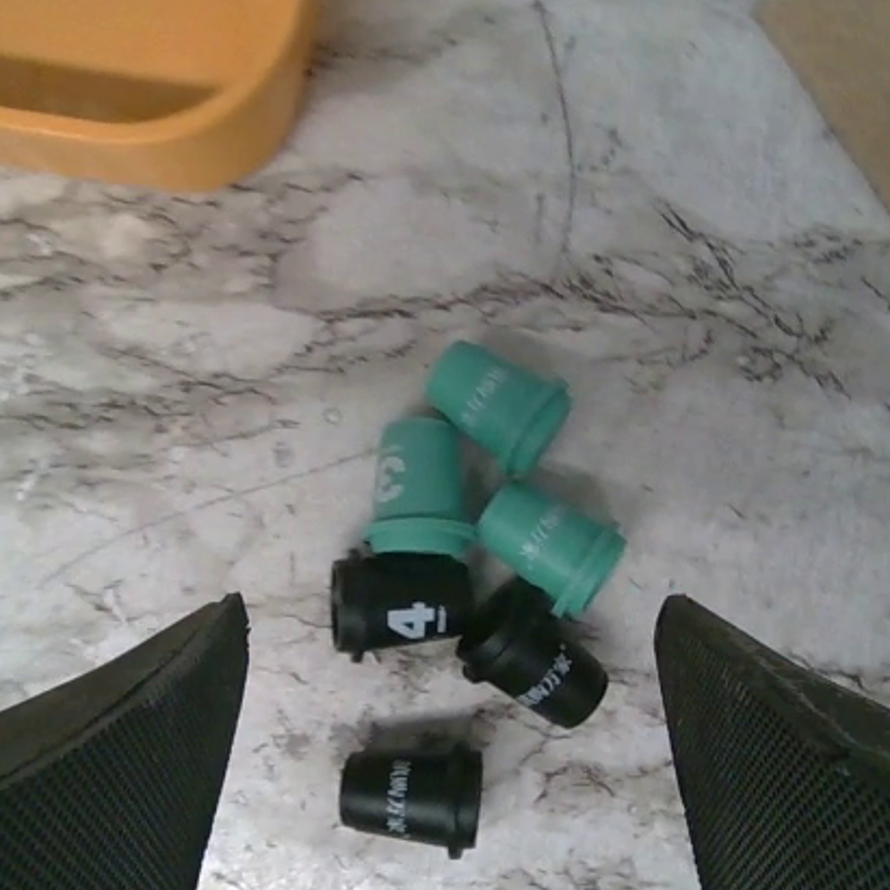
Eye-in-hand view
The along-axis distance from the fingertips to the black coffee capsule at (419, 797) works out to two centimetres.
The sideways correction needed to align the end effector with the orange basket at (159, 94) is ten centimetres left.
